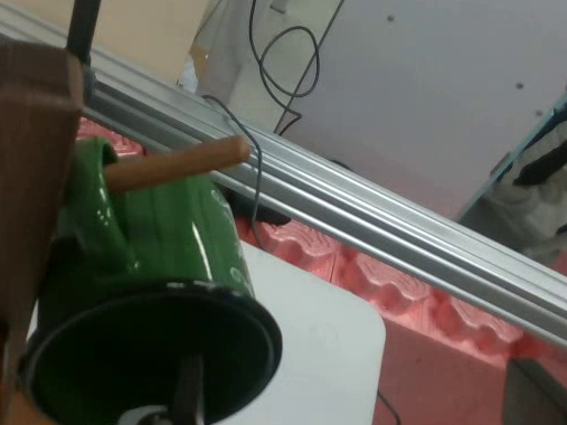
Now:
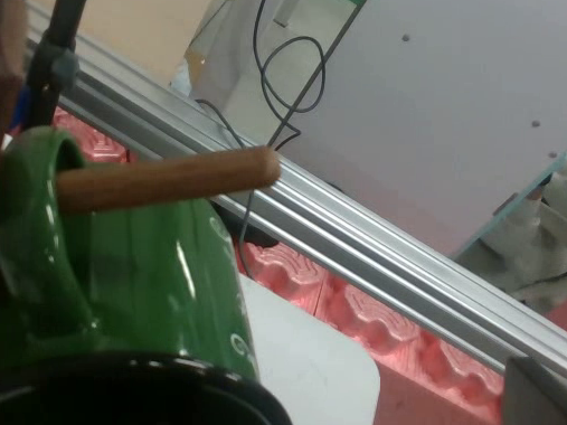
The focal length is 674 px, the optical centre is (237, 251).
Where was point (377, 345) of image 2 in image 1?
[391, 306]
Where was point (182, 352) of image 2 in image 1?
[197, 277]
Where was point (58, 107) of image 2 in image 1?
[81, 116]
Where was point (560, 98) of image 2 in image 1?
[540, 60]
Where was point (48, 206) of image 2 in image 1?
[101, 189]
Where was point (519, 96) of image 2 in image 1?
[501, 62]
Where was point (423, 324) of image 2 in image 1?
[430, 282]
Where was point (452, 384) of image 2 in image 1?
[465, 336]
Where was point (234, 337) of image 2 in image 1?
[233, 269]
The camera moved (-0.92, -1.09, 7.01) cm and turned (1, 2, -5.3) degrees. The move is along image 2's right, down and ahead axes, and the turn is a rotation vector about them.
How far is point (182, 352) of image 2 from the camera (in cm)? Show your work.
Same point in image 1: (197, 277)
Lens distortion: small
With the camera's turn undone = (197, 277) rotated by (-1, -2, 5.3) degrees = (171, 284)
Disparity in y = 284 - 352 = -68 px
Pixels from centre = 284 - 251 = 33 px
Depth = (focal length * move down - pixels from centre * move ahead) / disparity = (674 * (-1.09) - 33 * 7.01) / (-68) = (-734.66 - 231.33) / (-68) = -965.99 / (-68) = 14.2 cm
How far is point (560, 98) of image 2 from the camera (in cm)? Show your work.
Same point in image 1: (540, 60)
Lens distortion: small
With the camera's turn undone = (540, 60) rotated by (-1, -2, 5.3) degrees = (526, 103)
Disparity in x = 526 - 560 = -34 px
Pixels from centre = 526 - 237 = 289 px
Depth = (focal length * move right - pixels from centre * move ahead) / disparity = (674 * (-0.92) - 289 * 7.01) / (-34) = (-620.08 - 2025.89) / (-34) = -2645.97 / (-34) = 77.8 cm
